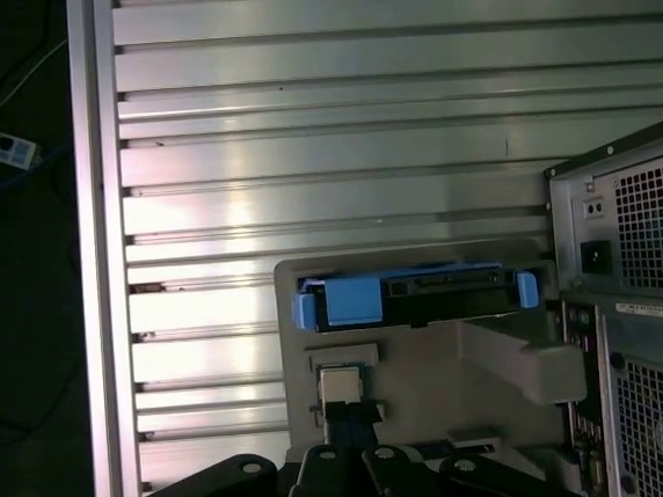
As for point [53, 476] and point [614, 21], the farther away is point [53, 476].
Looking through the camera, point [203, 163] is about thirty-eight centimetres away.
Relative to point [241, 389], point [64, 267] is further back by seventy-eight centimetres.
